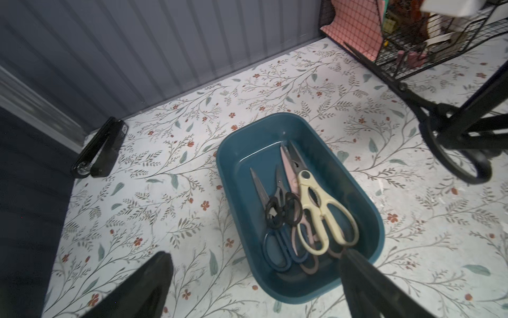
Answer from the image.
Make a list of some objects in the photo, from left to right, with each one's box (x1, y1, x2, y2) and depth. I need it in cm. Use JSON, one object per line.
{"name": "black stapler", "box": [71, 117, 128, 178], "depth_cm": 39.8}
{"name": "teal plastic bin", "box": [216, 113, 384, 304], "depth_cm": 35.1}
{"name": "blue handled scissors", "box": [250, 166, 309, 272], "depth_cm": 26.9}
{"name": "pink scissors", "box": [280, 145, 345, 275], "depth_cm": 31.6}
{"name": "cream handled scissors", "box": [288, 142, 359, 255], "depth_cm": 26.1}
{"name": "black wire basket", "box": [320, 0, 508, 80], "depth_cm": 45.3}

